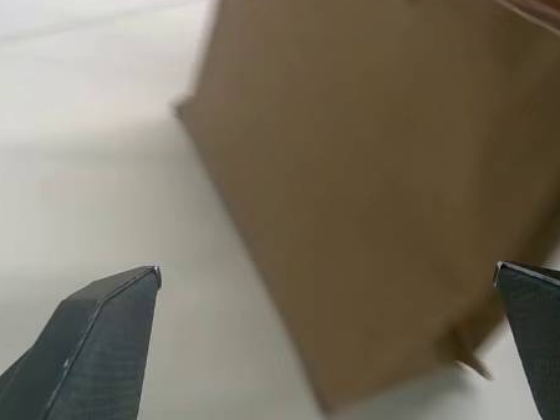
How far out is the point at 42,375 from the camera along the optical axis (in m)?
0.058

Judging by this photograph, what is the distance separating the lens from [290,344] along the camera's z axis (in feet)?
0.614

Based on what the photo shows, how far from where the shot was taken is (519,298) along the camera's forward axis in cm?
9.3

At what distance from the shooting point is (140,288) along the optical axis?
0.088 m

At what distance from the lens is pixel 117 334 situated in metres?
0.075

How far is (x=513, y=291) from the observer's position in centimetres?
9.6

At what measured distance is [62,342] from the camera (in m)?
0.063

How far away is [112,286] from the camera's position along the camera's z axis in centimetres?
8.1

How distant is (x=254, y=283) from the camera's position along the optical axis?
0.675 ft
